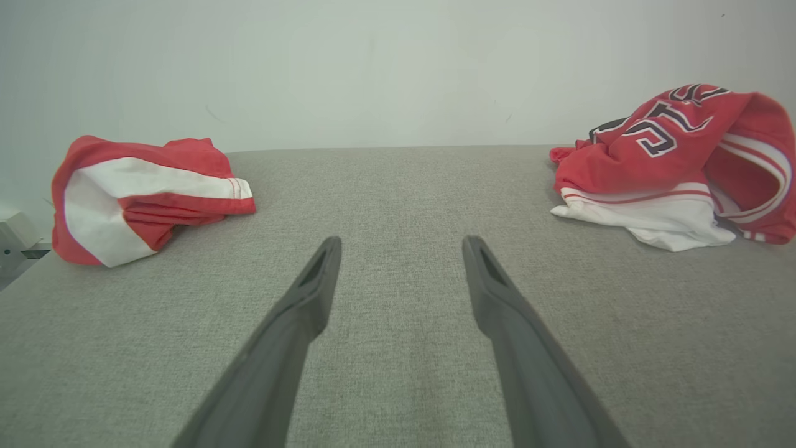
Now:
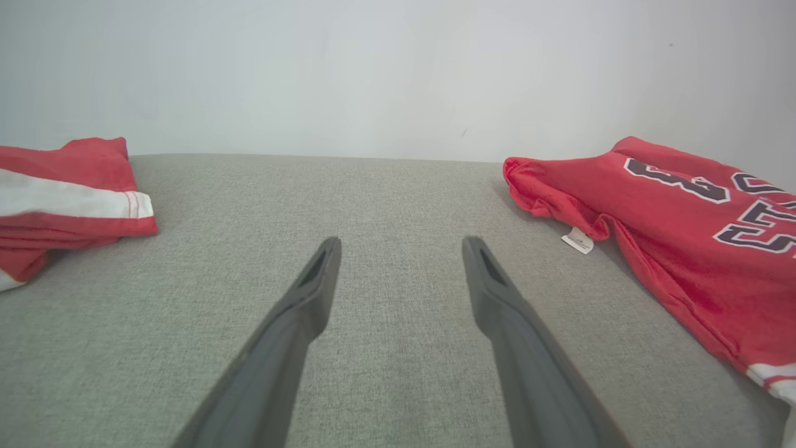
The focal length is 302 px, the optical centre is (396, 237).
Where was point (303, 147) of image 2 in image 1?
[355, 141]
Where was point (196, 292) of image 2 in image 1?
[296, 255]
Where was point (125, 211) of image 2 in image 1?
[230, 193]
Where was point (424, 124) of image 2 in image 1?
[469, 112]
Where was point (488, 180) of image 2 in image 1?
[538, 159]
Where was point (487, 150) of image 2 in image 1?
[530, 133]
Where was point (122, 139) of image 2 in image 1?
[208, 139]
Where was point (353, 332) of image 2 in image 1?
[429, 285]
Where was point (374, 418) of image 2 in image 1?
[455, 349]
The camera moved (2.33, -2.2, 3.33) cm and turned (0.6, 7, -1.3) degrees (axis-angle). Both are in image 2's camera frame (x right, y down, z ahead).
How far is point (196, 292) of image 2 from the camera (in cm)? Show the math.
Match in image 1: (296, 255)
Lens distortion: small
Corrected for the turn = (296, 255) rotated by (-0.6, -7, 1.3) degrees = (253, 256)
Disparity in x = 253 − 196 = 57 px
Pixels from centre = 253 − 396 = -143 px
Depth = (focal length × move right − pixels from centre × move ahead) / disparity = (302 × 2.33 − (-143) × 3.33) / 57 = (703.66 − (-476.19)) / 57 = 1179.85 / 57 = 20.7 cm
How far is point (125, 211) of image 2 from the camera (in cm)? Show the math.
Match in image 1: (230, 193)
Lens distortion: too large to triangulate
Depth by eye ≈ 22.6 cm
